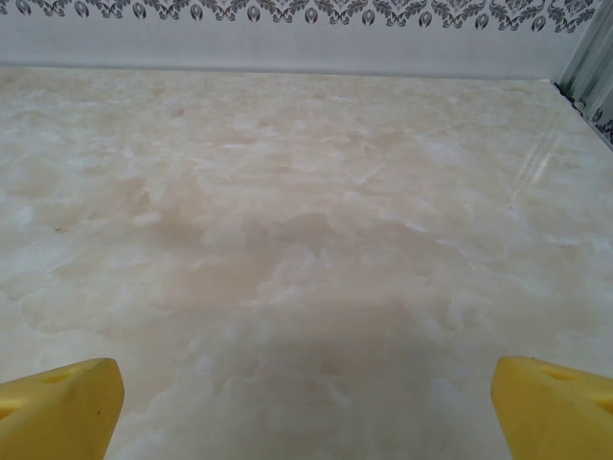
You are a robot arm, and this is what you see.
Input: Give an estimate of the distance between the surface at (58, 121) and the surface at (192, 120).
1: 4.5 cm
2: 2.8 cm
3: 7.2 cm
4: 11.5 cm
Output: 4: 11.5 cm
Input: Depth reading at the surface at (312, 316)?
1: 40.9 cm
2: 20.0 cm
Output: 2: 20.0 cm
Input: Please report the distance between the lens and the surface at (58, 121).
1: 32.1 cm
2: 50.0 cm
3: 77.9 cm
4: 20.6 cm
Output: 1: 32.1 cm
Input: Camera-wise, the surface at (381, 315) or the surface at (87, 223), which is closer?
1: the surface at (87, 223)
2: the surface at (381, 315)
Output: 2: the surface at (381, 315)
